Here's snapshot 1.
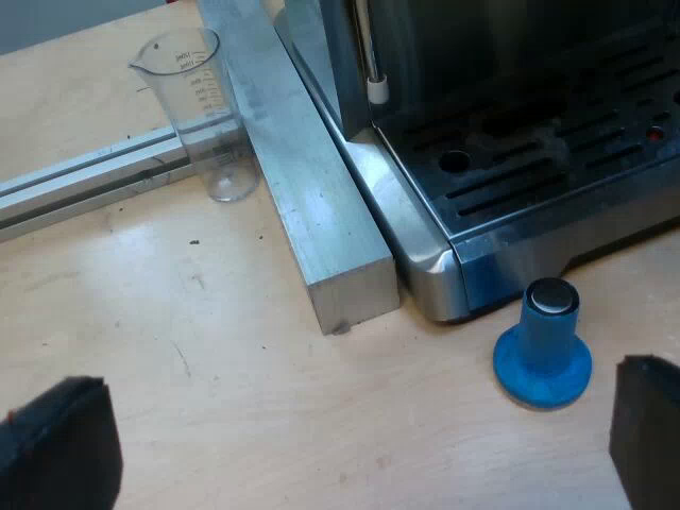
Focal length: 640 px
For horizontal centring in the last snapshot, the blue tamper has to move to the left.
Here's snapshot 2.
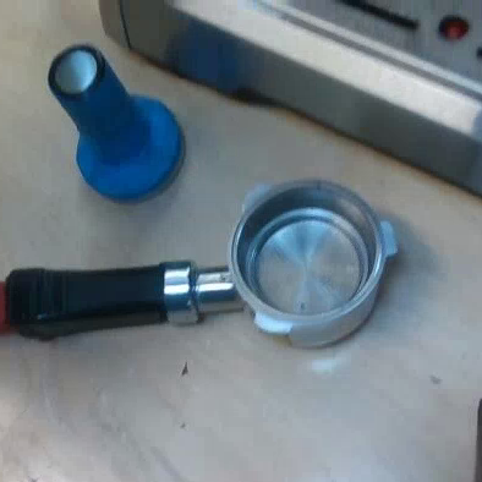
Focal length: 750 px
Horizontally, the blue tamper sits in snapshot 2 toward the left.
